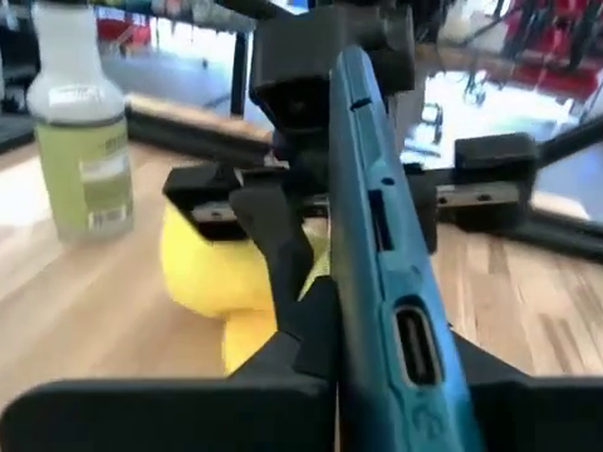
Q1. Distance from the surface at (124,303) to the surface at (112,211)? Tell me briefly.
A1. The surface at (112,211) and the surface at (124,303) sit about 3.8 in from each other.

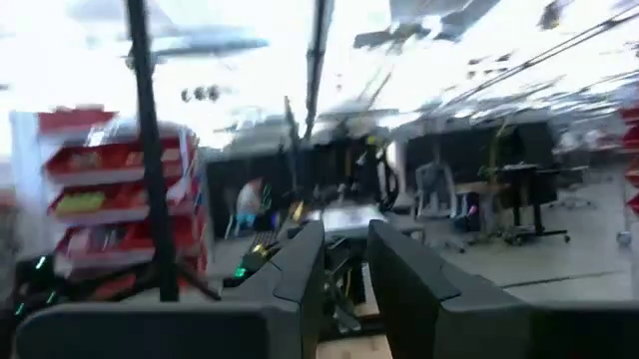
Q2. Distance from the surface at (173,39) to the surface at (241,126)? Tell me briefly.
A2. The surface at (241,126) and the surface at (173,39) sit about 42.1 in from each other.

